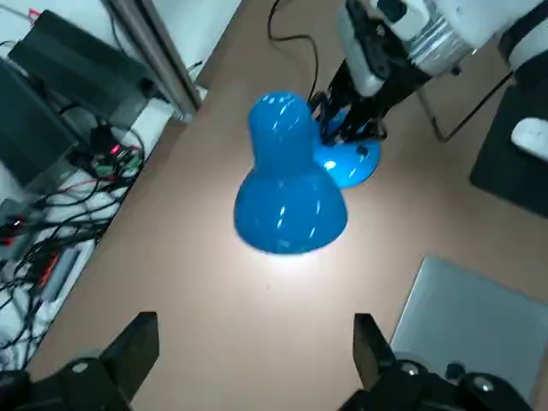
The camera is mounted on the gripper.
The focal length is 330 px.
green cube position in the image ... Not in frame.
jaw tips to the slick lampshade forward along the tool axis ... 0.139 metres.
